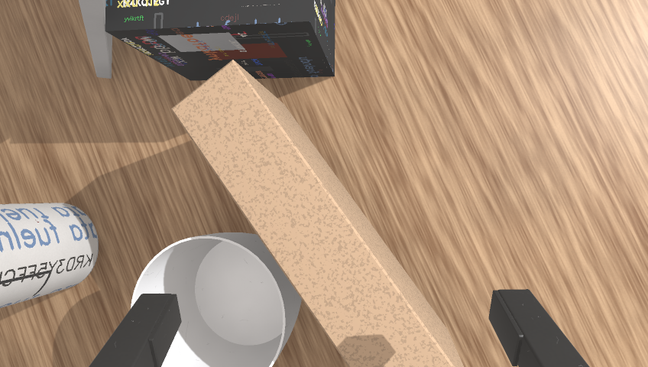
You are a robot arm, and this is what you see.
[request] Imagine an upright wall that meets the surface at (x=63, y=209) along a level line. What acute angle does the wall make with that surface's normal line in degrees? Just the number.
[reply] 90
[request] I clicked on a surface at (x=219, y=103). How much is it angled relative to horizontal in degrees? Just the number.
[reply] 0
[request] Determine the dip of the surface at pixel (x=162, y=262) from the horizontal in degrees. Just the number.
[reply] 89
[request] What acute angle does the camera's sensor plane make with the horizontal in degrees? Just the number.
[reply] 8
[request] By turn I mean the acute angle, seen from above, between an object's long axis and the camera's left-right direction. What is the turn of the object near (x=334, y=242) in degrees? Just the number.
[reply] 54
